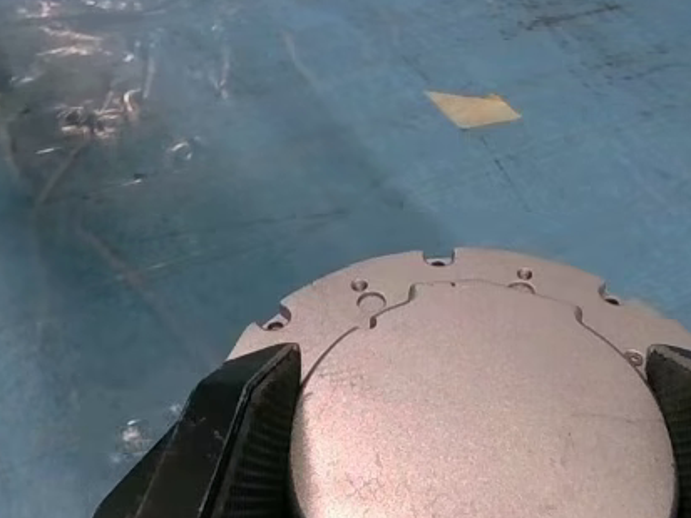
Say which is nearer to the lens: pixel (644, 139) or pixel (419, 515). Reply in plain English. pixel (419, 515)
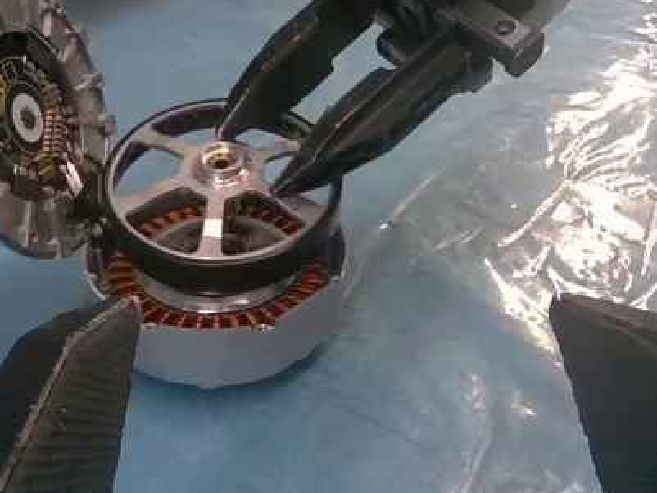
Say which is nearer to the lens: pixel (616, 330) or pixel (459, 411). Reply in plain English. pixel (616, 330)
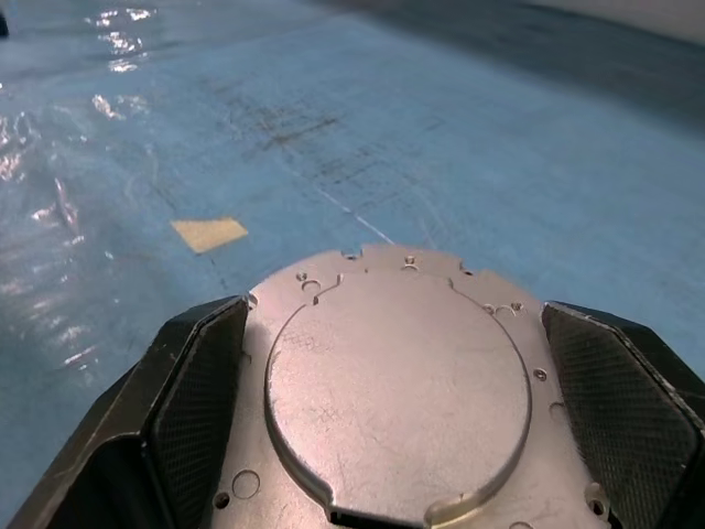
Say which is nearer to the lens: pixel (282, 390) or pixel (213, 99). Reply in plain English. pixel (282, 390)
